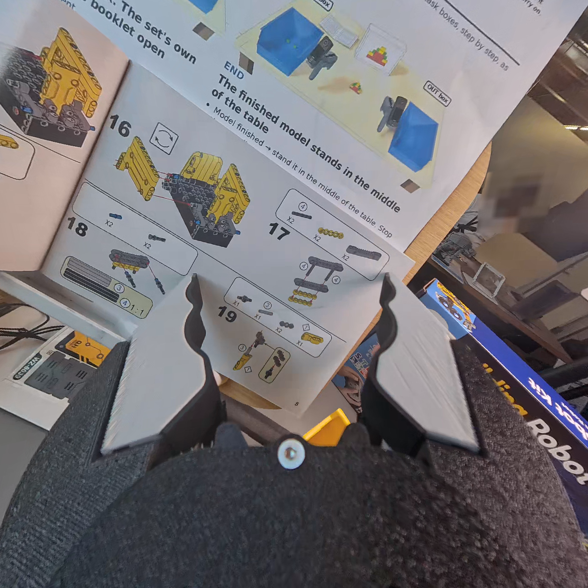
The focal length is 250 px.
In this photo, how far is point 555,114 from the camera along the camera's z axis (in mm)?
2724

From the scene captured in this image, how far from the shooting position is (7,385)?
226 millimetres

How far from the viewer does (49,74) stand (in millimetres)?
110

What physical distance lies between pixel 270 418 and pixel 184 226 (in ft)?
0.925

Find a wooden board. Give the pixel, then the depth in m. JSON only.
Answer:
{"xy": [445, 229], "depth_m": 0.139}

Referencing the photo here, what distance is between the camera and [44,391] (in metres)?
0.235

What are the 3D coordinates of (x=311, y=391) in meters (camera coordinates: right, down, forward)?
(0.011, 0.062, 0.157)

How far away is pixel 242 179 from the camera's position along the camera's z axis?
0.133m

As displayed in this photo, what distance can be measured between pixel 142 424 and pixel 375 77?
178 millimetres

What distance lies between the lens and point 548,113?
266.9 cm

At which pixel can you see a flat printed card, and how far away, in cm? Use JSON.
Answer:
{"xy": [54, 369], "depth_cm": 24.6}

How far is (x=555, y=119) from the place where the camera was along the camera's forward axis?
2687 mm

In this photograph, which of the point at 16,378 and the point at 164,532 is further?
the point at 16,378

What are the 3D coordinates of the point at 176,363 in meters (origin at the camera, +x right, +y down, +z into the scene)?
(-0.036, 0.021, 0.076)

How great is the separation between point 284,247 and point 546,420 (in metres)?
0.314

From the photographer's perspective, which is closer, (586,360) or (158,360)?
(158,360)

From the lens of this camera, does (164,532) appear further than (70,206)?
No

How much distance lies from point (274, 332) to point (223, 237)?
63mm

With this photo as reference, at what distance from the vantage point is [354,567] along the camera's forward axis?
0.125ft
